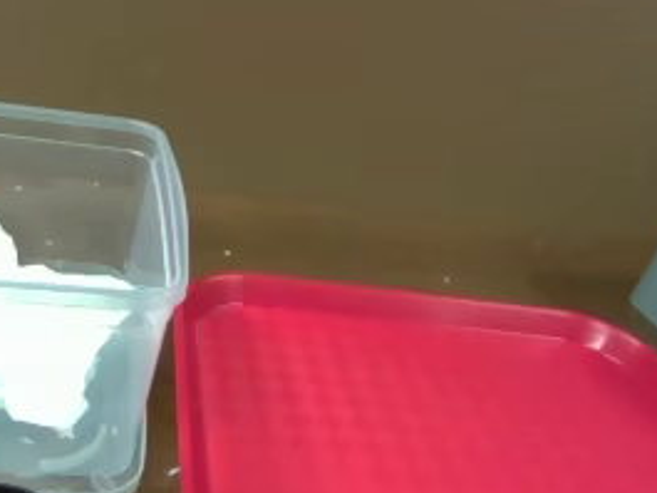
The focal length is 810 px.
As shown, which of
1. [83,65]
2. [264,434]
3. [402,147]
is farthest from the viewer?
[402,147]

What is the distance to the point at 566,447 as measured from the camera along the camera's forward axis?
17.10 inches

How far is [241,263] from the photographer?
53.1 cm

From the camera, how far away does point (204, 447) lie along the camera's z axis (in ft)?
1.186

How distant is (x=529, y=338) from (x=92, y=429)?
31.5cm

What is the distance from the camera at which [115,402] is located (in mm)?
297

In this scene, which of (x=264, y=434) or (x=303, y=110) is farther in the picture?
(x=303, y=110)

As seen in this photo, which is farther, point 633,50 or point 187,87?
point 633,50

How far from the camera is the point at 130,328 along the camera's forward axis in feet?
0.902

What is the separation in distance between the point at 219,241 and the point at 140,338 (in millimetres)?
278

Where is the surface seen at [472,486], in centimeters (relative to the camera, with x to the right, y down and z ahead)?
(6.6, 11.4, 38.9)

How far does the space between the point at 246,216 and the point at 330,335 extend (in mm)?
158

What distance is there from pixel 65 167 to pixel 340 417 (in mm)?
195

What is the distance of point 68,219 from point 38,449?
0.544 ft

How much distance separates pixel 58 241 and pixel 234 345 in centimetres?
11.8

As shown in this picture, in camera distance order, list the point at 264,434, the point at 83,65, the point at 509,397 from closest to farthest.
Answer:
the point at 264,434 < the point at 509,397 < the point at 83,65

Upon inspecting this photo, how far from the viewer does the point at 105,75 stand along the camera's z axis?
0.564 metres

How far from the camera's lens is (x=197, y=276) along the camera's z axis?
1.650 ft

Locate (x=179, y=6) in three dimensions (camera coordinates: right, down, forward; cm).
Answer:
(-10.4, -16.6, 55.5)

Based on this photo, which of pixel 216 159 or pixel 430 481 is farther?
pixel 216 159

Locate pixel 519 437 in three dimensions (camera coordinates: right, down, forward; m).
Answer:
(0.097, 0.099, 0.433)

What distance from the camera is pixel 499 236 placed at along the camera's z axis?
677mm

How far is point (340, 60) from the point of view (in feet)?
1.974
